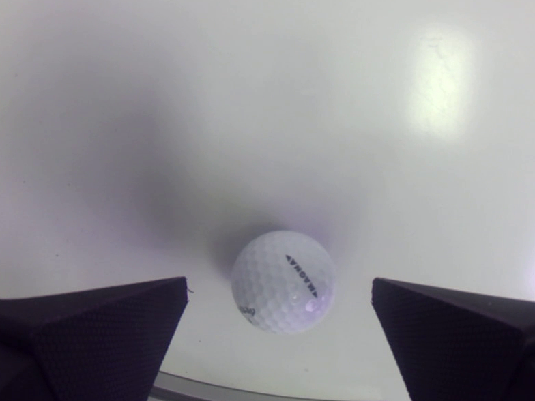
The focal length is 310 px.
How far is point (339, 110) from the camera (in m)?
0.120
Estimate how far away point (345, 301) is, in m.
0.154
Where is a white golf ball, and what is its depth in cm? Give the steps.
Position in the image: (284, 266)
Opposite edges: (231, 281), (334, 281)
Span in pixels = 334 - 231 = 103 px
Actual span ≈ 3.8 cm
Depth = focal length * actual span / span in pixels = 310 * 3.8 / 103 = 11.4 cm
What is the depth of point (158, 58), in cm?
11.4
